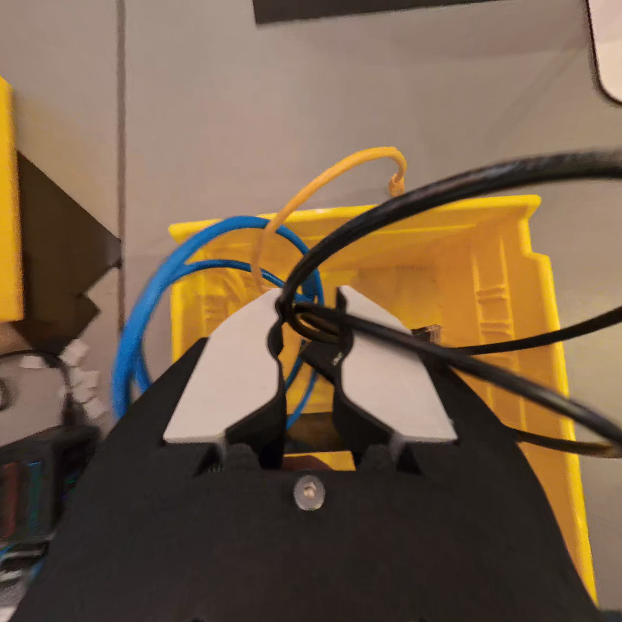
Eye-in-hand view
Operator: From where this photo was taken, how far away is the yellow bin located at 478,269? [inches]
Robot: Approximately 7.6 inches
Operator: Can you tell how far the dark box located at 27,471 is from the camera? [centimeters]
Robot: Approximately 20.7 centimeters
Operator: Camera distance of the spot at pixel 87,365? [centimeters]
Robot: Approximately 26.3 centimeters
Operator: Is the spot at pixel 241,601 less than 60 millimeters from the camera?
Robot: Yes
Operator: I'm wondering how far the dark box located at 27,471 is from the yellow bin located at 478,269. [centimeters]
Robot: Approximately 38.2 centimeters
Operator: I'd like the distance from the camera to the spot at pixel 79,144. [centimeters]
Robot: Approximately 27.8 centimeters
